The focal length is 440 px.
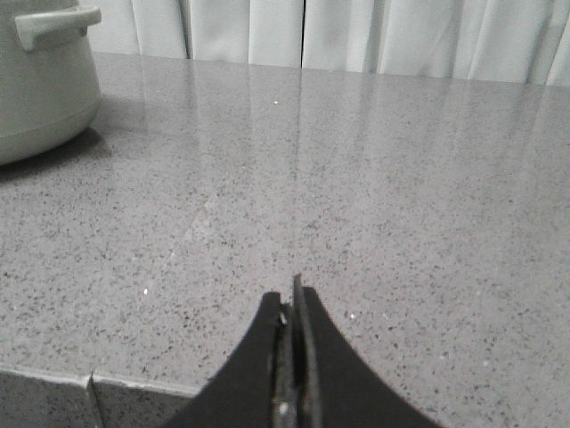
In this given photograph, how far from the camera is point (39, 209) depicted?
12.64 inches

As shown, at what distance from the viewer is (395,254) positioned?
0.943 ft

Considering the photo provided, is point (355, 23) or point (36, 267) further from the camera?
point (355, 23)

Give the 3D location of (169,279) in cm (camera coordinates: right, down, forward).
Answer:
(-6.6, 4.4, 25.8)

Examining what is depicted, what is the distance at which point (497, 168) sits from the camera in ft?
1.353

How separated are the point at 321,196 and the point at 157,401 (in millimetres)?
201

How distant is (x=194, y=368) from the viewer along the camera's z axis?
20.4cm

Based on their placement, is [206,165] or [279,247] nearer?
[279,247]

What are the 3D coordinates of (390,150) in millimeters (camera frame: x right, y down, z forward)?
(109, -54, 443)

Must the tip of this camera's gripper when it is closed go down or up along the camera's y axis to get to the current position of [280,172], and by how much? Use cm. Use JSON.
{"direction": "up", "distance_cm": 6.0}

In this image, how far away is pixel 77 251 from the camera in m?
0.279

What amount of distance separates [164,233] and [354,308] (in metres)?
0.139

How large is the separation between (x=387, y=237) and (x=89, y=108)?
299 mm

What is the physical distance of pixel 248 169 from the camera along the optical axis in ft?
1.286

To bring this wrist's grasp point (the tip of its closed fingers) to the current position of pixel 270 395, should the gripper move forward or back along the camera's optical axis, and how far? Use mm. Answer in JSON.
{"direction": "back", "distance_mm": 47}

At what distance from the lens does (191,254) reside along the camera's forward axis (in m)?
0.280

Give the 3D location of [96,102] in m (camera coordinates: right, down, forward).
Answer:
(-0.181, -0.098, 0.430)

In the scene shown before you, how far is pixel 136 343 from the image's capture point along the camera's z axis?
0.216 metres

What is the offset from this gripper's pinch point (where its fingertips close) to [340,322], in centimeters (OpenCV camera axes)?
(2.8, 3.1, 11.6)

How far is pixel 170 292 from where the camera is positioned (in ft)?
0.816

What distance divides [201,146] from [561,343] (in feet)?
1.082

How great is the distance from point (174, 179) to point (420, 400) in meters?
0.256

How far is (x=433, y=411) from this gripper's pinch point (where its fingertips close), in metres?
0.110

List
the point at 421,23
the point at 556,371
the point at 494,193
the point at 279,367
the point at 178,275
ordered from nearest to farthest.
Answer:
the point at 279,367
the point at 556,371
the point at 178,275
the point at 494,193
the point at 421,23

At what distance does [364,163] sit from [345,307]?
19.9cm

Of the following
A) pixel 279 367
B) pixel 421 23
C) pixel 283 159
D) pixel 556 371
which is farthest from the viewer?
pixel 421 23
